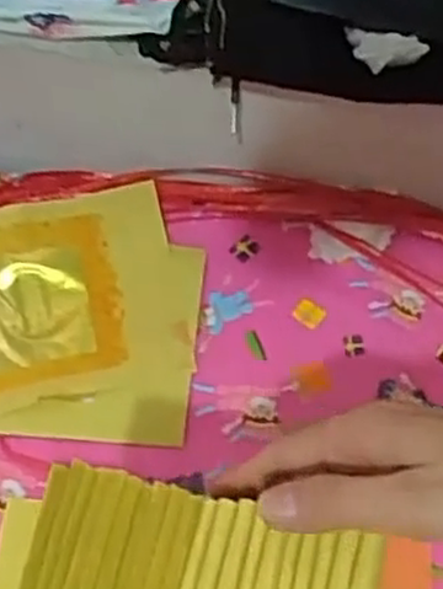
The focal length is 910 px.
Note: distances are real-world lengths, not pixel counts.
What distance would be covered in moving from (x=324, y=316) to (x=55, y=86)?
261mm

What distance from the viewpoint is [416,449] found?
0.36 m

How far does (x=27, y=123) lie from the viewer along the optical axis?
27.88 inches

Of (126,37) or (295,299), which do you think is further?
(295,299)

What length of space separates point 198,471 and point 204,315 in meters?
0.12

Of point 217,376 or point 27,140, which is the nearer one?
point 217,376

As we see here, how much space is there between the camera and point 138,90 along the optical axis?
2.135ft

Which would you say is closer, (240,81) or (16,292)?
(240,81)

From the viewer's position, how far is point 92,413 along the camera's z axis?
2.064ft

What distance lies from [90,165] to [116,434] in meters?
0.23

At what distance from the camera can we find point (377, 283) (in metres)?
0.67

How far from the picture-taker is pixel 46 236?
2.266 ft

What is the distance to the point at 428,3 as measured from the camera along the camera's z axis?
25.63 inches

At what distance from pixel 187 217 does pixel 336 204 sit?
0.378 ft

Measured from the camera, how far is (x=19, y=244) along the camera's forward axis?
2.250 ft

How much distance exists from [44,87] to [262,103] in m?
0.17

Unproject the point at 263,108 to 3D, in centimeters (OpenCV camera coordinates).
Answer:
(2.9, -12.9, 62.2)

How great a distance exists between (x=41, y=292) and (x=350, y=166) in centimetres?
24.7

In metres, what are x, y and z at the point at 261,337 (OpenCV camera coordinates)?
(0.029, 0.031, 0.656)

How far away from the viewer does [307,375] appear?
640 mm

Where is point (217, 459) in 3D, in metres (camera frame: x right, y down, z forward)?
(-0.003, 0.110, 0.613)

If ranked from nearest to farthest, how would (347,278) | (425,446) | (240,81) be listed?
(425,446), (240,81), (347,278)

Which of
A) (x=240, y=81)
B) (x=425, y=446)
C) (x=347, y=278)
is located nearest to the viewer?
(x=425, y=446)
